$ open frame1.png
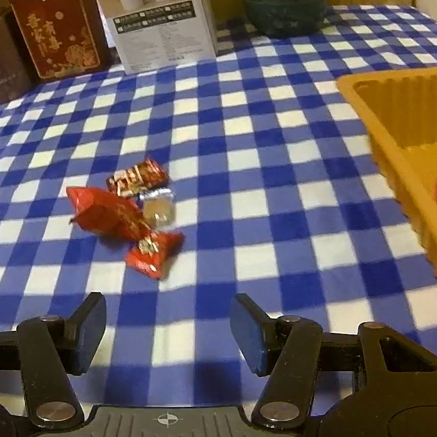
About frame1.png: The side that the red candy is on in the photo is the left.
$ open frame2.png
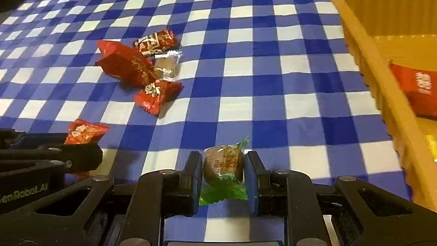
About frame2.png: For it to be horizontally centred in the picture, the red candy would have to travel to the left.
